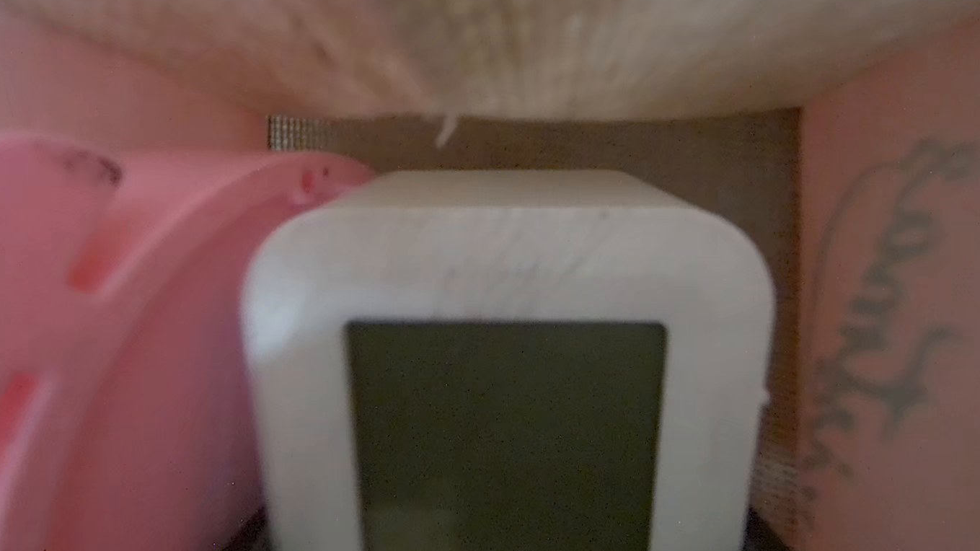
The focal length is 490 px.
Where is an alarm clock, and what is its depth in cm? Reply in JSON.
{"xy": [506, 336], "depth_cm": 6.4}
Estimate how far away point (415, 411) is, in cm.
6.6
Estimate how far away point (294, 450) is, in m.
0.068
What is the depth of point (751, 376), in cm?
6.4
